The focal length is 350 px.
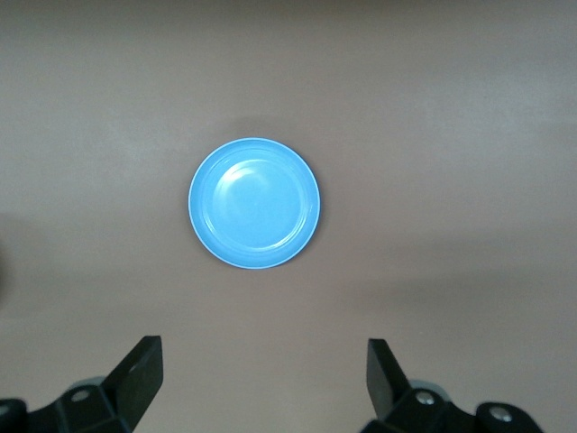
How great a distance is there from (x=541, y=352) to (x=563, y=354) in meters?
0.034

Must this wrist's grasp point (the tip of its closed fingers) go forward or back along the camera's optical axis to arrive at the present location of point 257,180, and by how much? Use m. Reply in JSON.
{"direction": "forward", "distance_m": 0.377}

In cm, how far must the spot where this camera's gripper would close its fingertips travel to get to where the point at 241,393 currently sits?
48.9

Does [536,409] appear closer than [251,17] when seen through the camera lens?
No

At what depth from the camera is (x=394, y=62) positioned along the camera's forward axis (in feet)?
1.735

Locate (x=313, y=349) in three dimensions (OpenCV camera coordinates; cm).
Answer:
(3.7, 21.7, 57.4)

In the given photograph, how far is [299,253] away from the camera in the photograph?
0.558 m

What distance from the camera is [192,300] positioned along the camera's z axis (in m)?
0.571

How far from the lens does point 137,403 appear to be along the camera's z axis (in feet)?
0.413

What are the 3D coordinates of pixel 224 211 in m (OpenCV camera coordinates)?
(-0.103, -0.010, 0.546)

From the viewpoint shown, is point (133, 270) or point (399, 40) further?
point (133, 270)

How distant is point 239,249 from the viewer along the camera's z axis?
549mm

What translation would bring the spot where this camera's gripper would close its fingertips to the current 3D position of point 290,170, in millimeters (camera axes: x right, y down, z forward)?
(11, -133, 371)

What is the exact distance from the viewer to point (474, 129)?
0.536 metres

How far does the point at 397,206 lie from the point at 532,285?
10.02 inches

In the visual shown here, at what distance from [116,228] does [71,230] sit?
7.6cm

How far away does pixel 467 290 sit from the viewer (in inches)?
21.97

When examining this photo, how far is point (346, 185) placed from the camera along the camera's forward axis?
548 mm

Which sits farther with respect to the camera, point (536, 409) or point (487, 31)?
point (536, 409)

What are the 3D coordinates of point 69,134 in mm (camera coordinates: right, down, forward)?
(-351, -132, 549)

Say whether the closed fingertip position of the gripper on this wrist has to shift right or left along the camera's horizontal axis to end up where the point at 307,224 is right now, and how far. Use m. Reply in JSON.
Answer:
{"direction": "right", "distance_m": 0.037}

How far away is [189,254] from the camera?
56.4 cm

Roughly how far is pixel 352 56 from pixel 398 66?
7.0 centimetres

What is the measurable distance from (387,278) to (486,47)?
1.261ft

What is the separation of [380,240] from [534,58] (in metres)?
0.359
